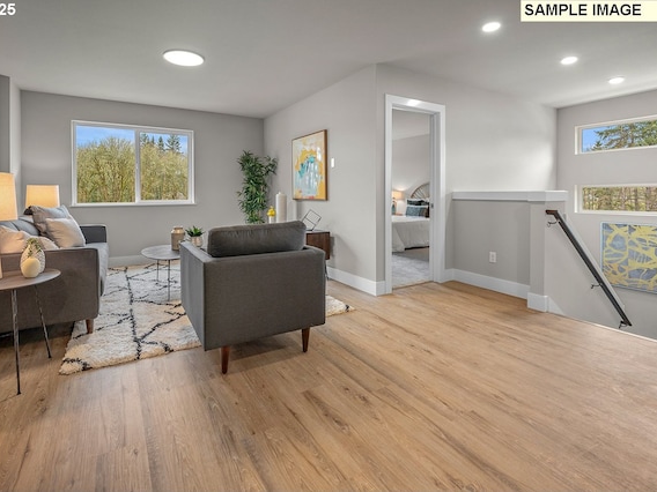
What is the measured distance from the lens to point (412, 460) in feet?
5.01

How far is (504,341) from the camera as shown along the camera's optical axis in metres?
2.79

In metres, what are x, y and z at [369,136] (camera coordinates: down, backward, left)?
(-1.14, -4.04, -0.43)

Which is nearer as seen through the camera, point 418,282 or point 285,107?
point 418,282

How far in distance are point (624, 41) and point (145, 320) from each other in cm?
478

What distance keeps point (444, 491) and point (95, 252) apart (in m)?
2.60

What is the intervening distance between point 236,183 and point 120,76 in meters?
2.53

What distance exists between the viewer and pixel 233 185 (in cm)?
661

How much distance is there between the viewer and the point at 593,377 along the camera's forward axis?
7.26ft

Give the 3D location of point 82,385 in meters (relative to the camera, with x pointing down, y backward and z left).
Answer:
(0.77, -2.16, 1.36)

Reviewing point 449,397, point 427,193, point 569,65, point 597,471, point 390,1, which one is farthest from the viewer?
point 427,193

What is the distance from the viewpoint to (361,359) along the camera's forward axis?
2.49 meters

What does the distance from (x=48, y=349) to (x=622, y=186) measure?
6.61 metres

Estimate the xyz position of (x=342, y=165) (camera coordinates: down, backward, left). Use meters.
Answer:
(-0.94, -4.53, -0.17)

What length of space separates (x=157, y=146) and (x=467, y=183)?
458 centimetres

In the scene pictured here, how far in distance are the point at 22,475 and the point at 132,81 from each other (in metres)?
4.29

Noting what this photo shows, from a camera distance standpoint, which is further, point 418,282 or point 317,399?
point 418,282

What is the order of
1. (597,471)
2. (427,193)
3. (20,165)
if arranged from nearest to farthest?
(597,471) < (20,165) < (427,193)

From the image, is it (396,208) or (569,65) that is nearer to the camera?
(569,65)

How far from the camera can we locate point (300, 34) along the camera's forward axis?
320 cm

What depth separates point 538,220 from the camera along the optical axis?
3492 mm

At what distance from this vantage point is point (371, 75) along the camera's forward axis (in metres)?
3.95

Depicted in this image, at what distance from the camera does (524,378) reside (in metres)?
2.22
